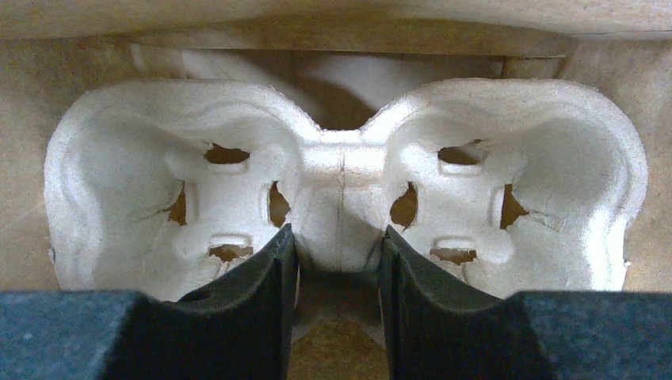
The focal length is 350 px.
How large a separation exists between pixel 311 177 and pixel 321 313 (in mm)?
51

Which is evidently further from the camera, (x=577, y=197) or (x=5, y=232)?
(x=577, y=197)

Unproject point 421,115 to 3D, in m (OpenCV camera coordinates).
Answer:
(0.026, -0.027, 0.116)

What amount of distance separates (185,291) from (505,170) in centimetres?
15.2

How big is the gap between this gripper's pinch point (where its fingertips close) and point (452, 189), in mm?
55

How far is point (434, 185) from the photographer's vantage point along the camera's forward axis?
153mm

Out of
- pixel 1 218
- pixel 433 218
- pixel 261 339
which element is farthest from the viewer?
pixel 433 218

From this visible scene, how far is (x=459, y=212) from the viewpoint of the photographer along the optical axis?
159 mm

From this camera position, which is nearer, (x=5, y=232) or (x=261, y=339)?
(x=261, y=339)

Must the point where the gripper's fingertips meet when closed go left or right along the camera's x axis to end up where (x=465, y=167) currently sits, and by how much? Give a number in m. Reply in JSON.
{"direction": "right", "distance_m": 0.056}

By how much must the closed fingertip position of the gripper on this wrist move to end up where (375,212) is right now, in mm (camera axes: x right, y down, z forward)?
(13, -9, -28)

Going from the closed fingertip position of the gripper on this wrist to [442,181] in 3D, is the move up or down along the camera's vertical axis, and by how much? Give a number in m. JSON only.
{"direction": "up", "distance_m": 0.021}

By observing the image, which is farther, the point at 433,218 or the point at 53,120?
the point at 433,218

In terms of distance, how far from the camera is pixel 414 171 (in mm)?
147

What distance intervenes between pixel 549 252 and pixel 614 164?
0.042m

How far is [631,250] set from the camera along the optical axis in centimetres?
13.3

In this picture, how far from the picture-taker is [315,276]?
12.9 cm

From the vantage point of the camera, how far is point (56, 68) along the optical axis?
119 mm

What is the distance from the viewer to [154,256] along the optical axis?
0.488 ft

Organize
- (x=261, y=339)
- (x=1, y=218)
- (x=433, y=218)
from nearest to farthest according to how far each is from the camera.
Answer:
(x=261, y=339)
(x=1, y=218)
(x=433, y=218)

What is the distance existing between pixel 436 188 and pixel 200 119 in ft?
0.330

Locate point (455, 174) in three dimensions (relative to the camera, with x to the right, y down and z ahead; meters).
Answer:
(0.050, -0.009, 0.154)

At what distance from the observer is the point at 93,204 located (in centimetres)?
12.4

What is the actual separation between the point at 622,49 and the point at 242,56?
0.158 m

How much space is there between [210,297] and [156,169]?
0.296 ft

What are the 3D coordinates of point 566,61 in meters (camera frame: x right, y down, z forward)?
(0.094, -0.057, 0.143)

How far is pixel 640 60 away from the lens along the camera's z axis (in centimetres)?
13.6
